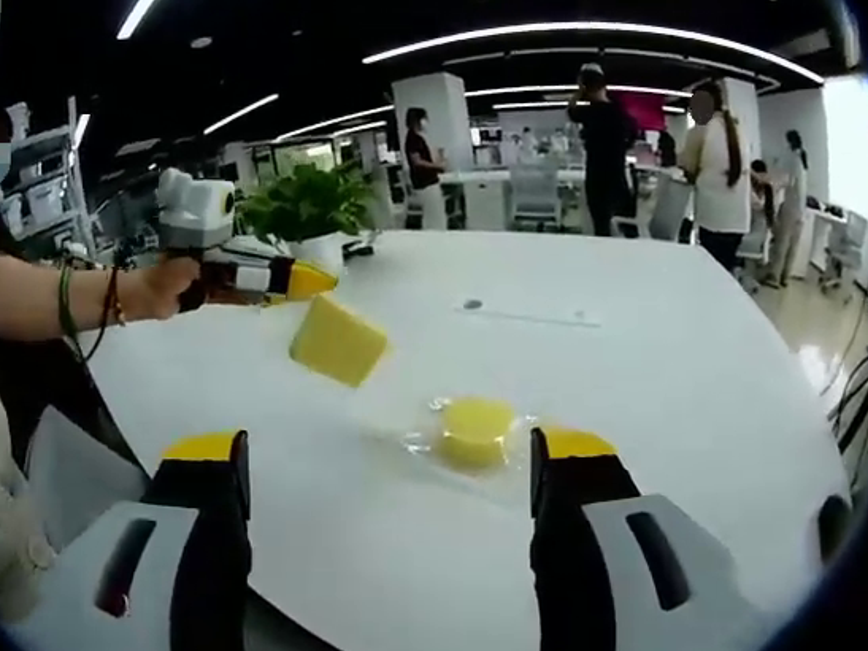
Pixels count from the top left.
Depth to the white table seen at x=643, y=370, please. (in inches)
14.6 inches
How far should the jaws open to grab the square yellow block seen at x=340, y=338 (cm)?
8.4 centimeters
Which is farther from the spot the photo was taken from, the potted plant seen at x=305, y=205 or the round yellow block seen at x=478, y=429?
the potted plant
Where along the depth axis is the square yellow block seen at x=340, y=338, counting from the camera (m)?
0.319 meters
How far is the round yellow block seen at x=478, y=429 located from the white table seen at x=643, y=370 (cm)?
28.1 centimeters
